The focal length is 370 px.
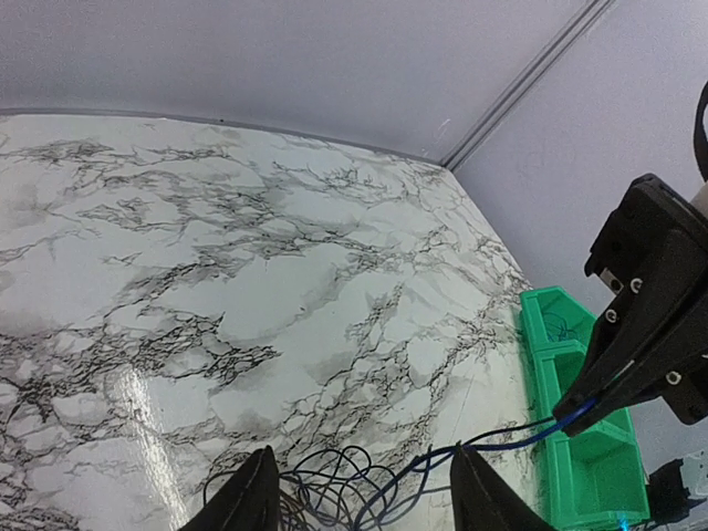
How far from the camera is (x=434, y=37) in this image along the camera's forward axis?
0.503 metres

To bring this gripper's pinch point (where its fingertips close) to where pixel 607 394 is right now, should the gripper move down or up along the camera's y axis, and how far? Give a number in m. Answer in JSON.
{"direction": "up", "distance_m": 0.018}

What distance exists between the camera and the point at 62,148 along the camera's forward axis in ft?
0.924

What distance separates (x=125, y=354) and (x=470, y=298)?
43.8cm

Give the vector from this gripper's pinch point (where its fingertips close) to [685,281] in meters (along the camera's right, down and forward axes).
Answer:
(0.109, -0.050, 0.000)

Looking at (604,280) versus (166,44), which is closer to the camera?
(604,280)

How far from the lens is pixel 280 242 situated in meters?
0.379

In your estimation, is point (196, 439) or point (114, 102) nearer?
point (196, 439)

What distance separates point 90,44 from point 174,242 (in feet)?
0.852

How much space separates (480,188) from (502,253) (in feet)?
0.655

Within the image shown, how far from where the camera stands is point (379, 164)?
618 mm

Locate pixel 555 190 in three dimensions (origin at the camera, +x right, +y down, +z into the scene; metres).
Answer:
(0.398, -0.168, 0.680)

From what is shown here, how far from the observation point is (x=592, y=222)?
0.631 metres

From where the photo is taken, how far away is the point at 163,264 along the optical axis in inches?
11.26

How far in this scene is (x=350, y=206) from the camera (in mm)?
490

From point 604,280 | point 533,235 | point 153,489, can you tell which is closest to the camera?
point 604,280

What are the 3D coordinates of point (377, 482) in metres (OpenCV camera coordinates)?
(0.014, 0.172, 0.274)

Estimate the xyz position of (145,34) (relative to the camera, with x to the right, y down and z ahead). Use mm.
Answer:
(-241, -266, 311)

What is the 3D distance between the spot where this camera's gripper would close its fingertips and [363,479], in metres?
0.209

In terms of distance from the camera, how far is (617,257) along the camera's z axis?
14.8 centimetres

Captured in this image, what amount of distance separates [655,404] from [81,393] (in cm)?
85.5

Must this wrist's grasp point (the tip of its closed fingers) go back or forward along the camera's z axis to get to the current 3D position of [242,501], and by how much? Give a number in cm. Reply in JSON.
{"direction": "back", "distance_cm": 2.7}

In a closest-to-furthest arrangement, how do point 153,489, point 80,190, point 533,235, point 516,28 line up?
point 153,489, point 80,190, point 516,28, point 533,235

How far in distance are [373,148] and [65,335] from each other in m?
0.583

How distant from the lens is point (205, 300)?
29.2cm

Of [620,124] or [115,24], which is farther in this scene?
[620,124]

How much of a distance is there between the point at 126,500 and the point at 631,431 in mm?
598
